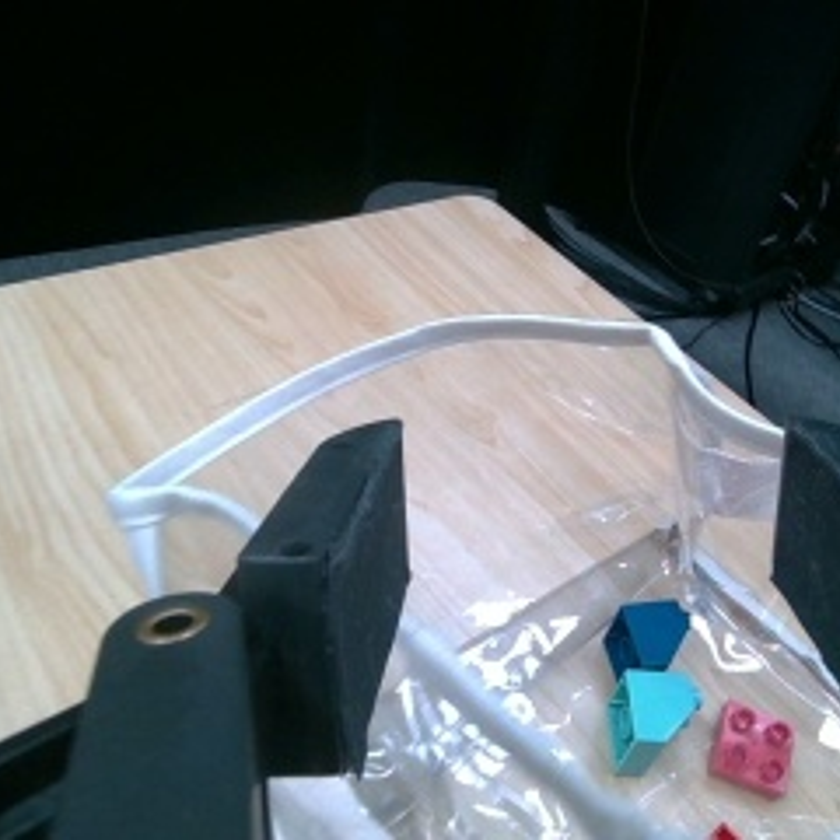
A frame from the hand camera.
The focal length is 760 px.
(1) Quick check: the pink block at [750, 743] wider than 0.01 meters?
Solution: yes
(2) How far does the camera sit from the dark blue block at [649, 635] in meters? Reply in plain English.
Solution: Measured from the camera, the dark blue block at [649, 635] is 0.335 meters away.
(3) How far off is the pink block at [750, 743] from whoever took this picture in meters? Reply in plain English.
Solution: In this image, the depth of the pink block at [750, 743] is roughly 0.327 meters.
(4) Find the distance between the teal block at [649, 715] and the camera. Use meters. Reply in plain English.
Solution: In this image, the depth of the teal block at [649, 715] is roughly 0.306 meters.
